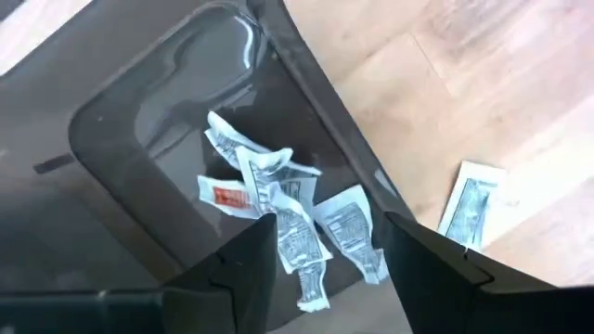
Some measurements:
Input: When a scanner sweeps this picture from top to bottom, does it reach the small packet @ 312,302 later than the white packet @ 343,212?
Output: Yes
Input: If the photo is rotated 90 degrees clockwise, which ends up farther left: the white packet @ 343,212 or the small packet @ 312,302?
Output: The small packet
